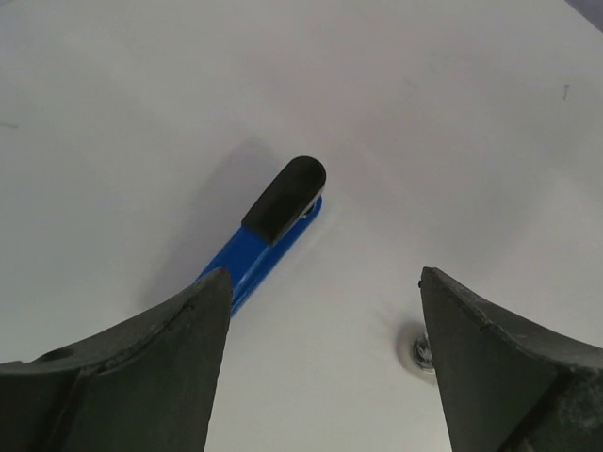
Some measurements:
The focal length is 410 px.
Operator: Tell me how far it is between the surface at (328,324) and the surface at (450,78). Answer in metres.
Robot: About 0.26 m apart.
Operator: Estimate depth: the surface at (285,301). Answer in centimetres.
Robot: 29 cm from the camera.
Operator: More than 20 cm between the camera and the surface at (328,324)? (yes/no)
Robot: yes
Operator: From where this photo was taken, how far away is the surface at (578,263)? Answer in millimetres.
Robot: It's roughly 338 mm from the lens.
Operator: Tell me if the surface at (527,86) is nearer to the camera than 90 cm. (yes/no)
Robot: yes
